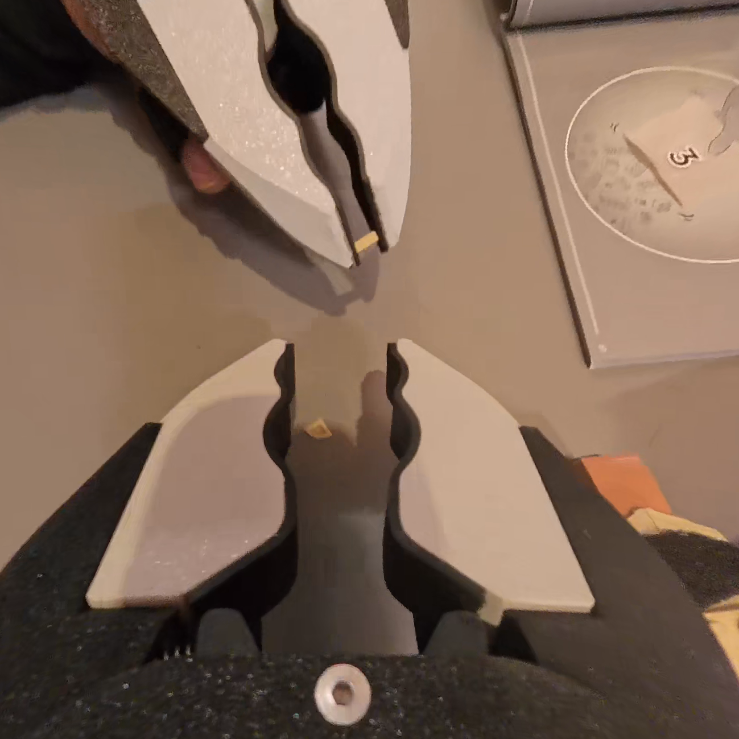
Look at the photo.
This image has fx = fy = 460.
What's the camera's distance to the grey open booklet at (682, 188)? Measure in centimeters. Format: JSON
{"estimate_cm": 21.6}

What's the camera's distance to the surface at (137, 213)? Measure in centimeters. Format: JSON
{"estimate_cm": 21.4}

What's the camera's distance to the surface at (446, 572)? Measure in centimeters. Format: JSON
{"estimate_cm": 6.7}

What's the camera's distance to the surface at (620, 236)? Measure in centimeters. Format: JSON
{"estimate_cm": 20.7}

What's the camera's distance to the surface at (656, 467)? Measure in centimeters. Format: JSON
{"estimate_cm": 17.6}

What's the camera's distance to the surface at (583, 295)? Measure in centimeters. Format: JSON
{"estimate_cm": 19.7}

